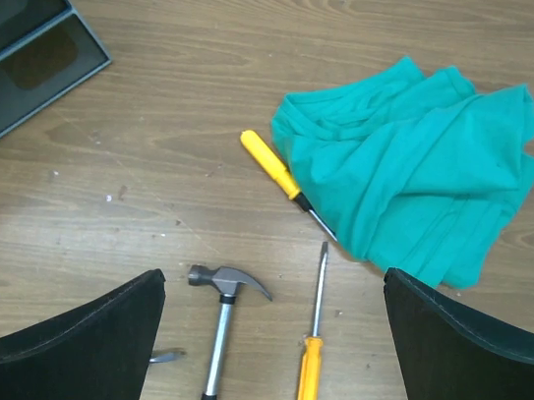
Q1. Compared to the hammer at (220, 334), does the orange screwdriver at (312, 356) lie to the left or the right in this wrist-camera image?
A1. right

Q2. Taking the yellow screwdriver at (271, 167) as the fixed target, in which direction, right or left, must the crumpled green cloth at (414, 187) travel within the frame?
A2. left

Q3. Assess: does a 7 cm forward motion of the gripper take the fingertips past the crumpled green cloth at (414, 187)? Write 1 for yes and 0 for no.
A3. 0

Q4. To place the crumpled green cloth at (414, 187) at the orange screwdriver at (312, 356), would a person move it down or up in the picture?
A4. down

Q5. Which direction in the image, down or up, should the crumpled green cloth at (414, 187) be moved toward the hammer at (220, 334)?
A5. down

